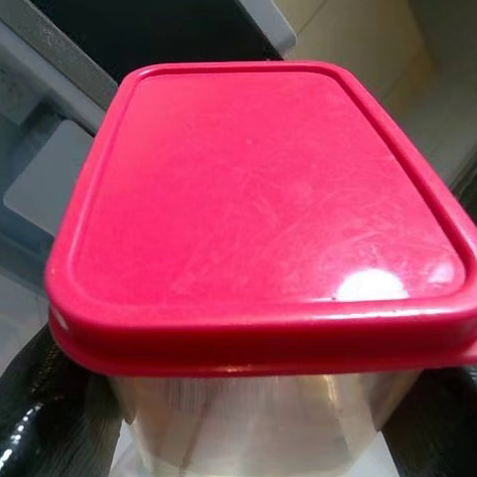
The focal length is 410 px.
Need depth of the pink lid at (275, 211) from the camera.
61 mm.
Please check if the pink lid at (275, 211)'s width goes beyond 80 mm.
No.
